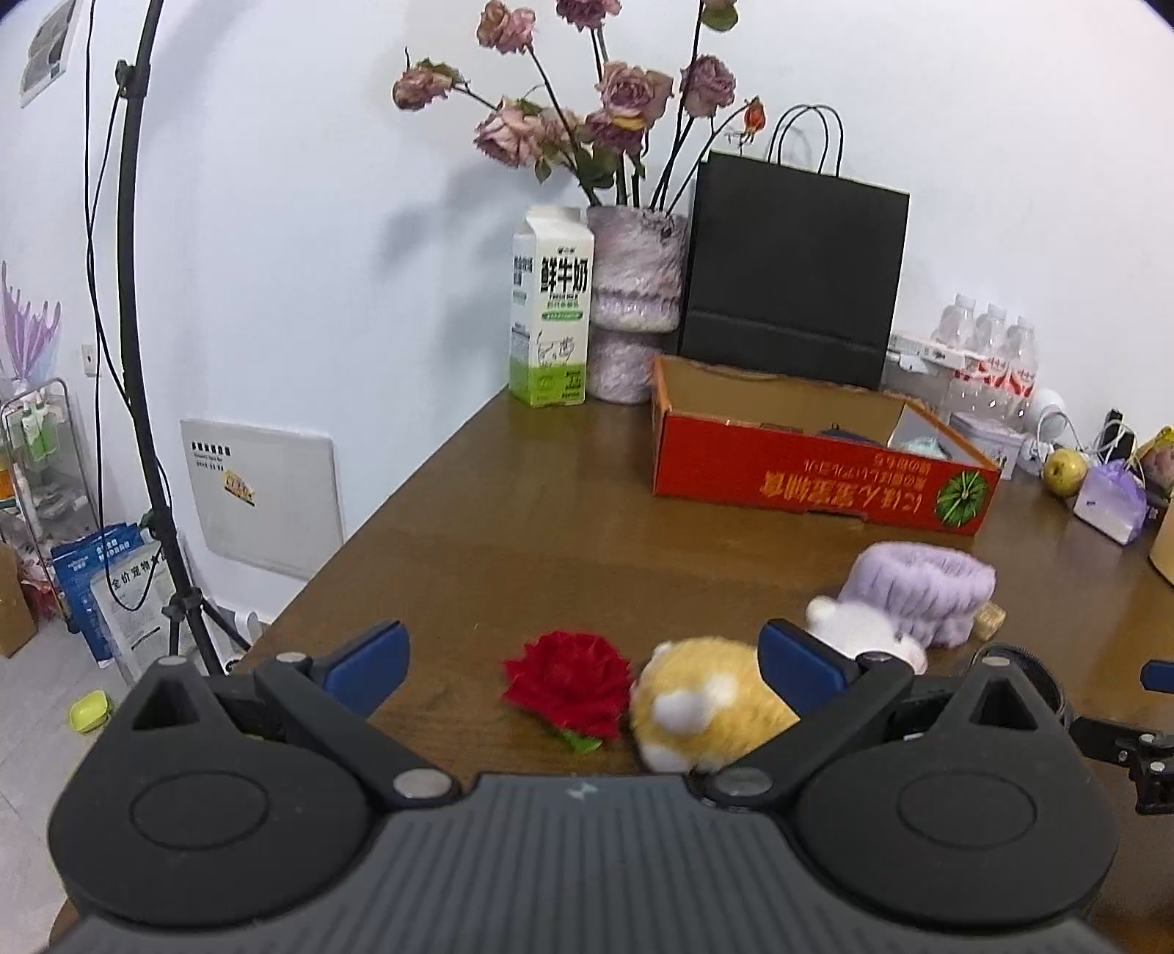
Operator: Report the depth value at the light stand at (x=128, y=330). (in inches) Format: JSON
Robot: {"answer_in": 17.7}
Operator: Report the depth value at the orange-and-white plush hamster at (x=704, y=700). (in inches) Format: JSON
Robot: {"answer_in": 7.3}
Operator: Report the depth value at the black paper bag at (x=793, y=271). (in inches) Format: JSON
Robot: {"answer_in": 22.4}
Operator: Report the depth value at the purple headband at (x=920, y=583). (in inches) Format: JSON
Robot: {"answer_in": 10.2}
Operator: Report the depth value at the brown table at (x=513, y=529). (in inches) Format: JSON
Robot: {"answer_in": 15.0}
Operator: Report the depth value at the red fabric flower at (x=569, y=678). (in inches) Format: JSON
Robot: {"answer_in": 8.4}
